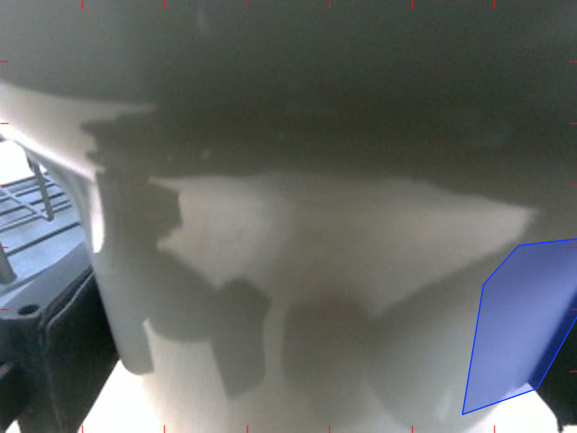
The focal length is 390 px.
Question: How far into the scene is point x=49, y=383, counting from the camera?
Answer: 6.2 centimeters.

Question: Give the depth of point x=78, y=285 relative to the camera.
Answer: 6.9 centimeters.

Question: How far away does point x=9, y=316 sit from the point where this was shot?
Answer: 5.9 centimeters.

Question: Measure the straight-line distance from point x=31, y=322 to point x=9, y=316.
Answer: 0.4 centimeters.

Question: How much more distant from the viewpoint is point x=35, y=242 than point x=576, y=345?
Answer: 16.4 centimeters.

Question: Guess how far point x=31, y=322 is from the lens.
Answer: 5.9 centimeters.

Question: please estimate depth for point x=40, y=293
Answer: 6.6 centimeters.

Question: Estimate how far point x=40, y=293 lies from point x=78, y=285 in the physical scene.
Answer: 0.6 centimeters.

